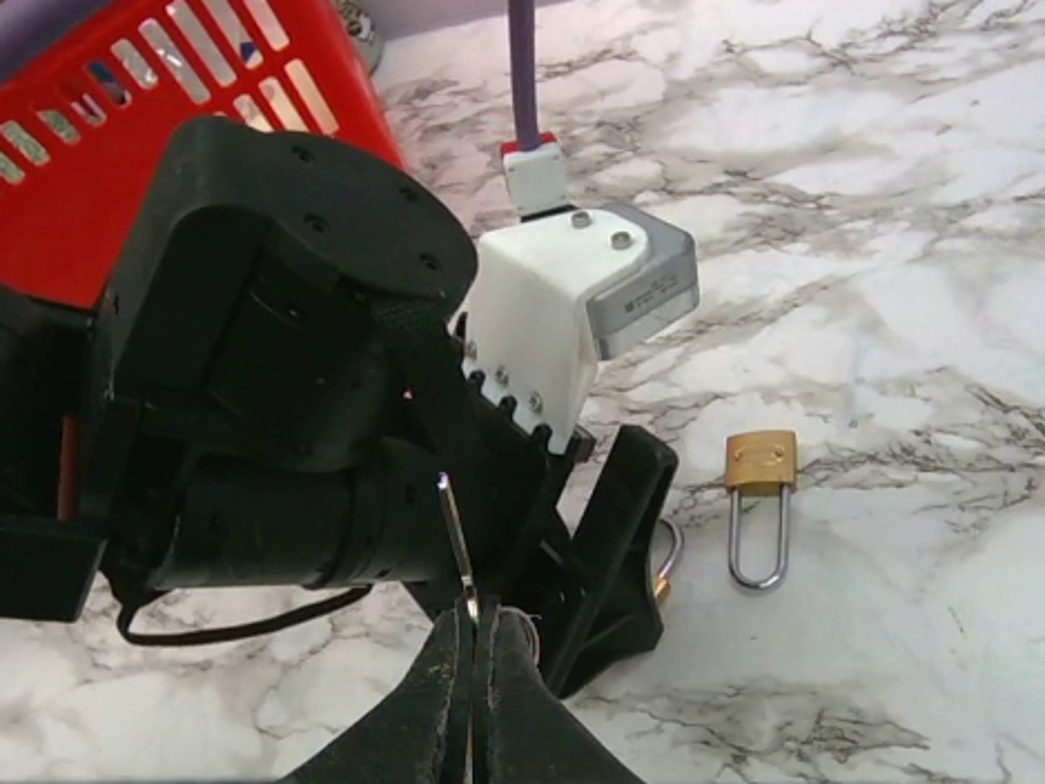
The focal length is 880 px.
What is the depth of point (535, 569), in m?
0.29
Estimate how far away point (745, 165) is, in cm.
48.6
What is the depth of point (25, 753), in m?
0.49
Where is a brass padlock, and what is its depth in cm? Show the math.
Position in the image: (763, 462)
Endpoints: (762, 433), (762, 591)
Size in pixels = 591 - 433 = 158 px
Real size ~ 7.1 cm
Depth = focal length * real size / size in pixels = 880 * 7.1 / 158 = 39.5 cm
